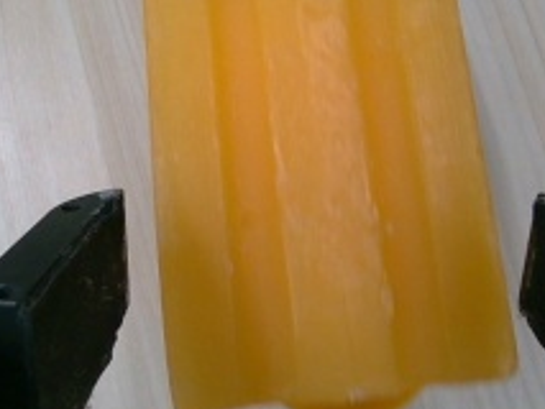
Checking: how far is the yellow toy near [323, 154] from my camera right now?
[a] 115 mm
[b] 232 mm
a
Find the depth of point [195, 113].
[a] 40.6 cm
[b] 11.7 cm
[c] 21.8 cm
b
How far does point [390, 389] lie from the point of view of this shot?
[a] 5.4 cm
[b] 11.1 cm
b
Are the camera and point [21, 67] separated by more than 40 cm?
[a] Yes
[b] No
b
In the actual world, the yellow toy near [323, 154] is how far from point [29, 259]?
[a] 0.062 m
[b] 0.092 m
a
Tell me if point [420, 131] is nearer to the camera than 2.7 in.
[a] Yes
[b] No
b
